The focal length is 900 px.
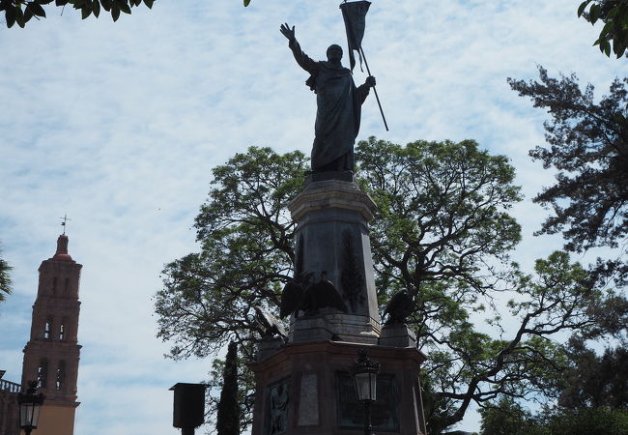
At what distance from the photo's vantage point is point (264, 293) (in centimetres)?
2533

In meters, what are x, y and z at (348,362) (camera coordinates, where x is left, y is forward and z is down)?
(-0.54, 14.10, 2.28)

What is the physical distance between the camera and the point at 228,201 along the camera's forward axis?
27.1 metres

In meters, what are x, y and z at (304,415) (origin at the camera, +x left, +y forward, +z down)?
(0.14, 13.68, 3.01)

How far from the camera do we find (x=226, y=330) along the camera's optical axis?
25.2m

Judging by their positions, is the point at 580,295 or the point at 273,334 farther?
the point at 580,295

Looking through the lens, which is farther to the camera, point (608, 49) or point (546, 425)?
point (546, 425)

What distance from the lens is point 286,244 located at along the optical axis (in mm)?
26234

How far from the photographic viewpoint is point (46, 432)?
68.4 meters

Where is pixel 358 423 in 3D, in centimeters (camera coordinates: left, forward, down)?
(-69, 1380, 317)

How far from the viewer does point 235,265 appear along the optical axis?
2591cm

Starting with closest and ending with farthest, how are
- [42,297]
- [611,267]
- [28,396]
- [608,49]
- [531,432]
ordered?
[608,49] < [28,396] < [611,267] < [531,432] < [42,297]

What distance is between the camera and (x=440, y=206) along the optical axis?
2689 cm

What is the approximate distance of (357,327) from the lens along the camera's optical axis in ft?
49.1

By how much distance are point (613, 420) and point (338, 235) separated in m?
10.1

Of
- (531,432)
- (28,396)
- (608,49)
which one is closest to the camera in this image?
(608,49)

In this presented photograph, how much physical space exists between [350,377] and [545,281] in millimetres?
14272

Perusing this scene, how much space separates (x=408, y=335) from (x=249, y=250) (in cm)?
1213

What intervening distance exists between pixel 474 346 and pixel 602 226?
8.11m

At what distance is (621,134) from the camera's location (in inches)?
695

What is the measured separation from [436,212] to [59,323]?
2249 inches

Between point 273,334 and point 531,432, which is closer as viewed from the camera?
point 273,334

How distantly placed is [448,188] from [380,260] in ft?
11.0
